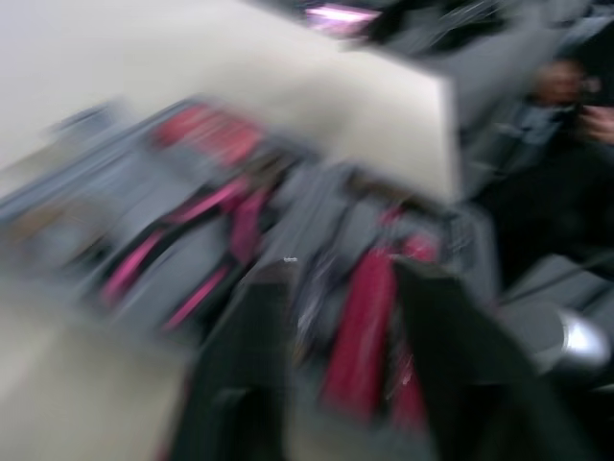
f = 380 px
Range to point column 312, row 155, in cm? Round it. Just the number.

26

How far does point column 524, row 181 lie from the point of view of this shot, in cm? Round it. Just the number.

90

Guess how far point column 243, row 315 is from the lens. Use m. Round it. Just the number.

0.07

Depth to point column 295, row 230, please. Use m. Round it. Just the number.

0.20

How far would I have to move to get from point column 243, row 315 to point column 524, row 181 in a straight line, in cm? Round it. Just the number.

99

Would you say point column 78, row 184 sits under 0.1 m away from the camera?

No

